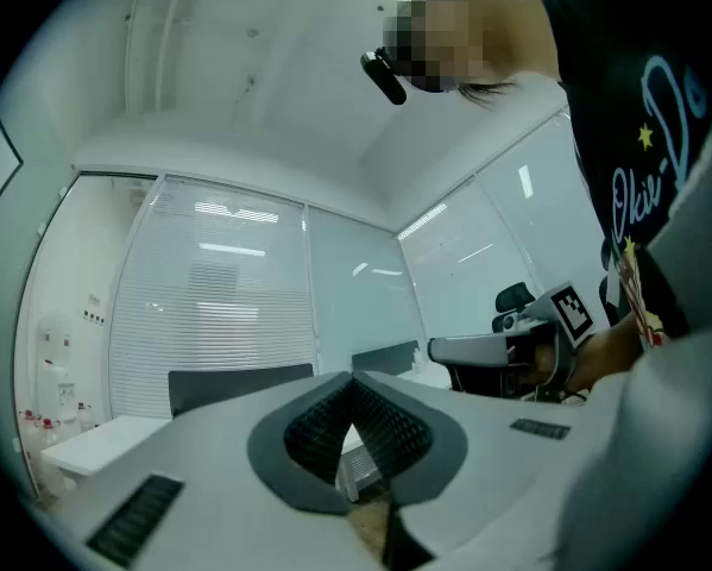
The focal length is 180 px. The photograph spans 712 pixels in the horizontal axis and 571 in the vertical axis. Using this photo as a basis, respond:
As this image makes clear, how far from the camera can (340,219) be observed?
170.5 cm

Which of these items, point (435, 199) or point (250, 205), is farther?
point (435, 199)

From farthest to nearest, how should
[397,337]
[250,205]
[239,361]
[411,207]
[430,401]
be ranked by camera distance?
[411,207]
[397,337]
[250,205]
[239,361]
[430,401]

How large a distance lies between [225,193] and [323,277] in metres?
1.005

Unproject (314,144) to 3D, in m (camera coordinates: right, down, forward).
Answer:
(-0.552, -1.887, 1.999)

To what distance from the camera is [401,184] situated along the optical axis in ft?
7.029

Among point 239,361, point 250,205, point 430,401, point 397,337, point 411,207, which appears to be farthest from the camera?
point 411,207

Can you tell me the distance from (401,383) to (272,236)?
1.338 metres

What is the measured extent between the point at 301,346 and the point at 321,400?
1059mm

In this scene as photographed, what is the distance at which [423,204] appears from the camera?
6.261 feet

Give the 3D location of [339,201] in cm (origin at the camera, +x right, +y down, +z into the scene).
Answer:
(-17.5, -89.2, 179.5)

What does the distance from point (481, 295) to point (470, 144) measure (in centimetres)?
164.2

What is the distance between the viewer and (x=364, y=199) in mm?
2104

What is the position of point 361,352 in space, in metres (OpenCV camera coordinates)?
(0.044, 0.492, 1.267)

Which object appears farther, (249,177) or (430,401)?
(249,177)

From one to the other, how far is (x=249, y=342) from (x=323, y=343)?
0.458m

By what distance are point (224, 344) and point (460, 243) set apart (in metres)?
2.032

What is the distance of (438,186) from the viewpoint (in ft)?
5.819

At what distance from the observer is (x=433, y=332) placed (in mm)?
1744

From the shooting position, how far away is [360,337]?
1315 mm

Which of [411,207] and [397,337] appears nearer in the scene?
[397,337]

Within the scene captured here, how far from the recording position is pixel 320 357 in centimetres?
107.6

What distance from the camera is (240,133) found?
1351mm
